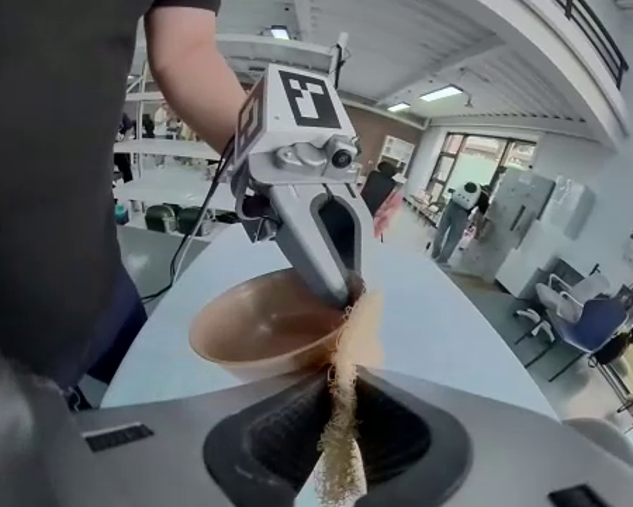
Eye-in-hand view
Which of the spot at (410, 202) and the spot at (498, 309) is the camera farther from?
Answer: spot at (410, 202)
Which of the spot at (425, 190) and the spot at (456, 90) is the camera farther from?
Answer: spot at (425, 190)
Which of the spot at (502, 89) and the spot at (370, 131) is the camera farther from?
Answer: spot at (370, 131)
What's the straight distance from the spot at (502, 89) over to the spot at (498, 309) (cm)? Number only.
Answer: 309
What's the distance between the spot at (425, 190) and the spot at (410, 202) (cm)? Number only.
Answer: 52
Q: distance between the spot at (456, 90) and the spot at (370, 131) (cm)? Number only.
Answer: 283
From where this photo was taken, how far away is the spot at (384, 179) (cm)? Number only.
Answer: 204
